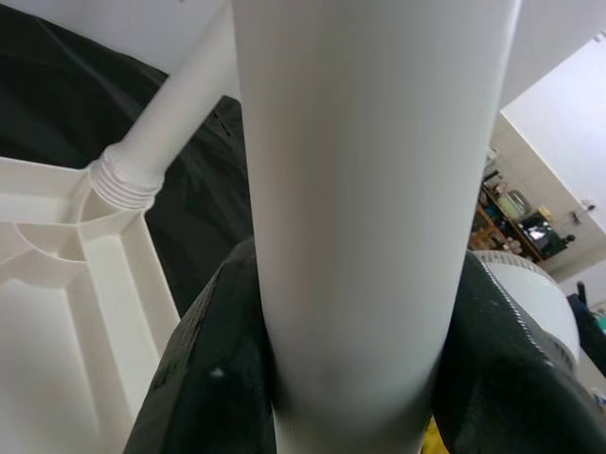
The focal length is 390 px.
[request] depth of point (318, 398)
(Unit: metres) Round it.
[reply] 0.06 metres
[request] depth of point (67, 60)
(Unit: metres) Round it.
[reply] 0.43 metres
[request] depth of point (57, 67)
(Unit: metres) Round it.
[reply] 0.41 metres
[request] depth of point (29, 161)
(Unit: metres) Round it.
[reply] 0.31 metres
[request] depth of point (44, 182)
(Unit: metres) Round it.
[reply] 0.30 metres
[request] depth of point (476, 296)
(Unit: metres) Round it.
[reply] 0.06 metres
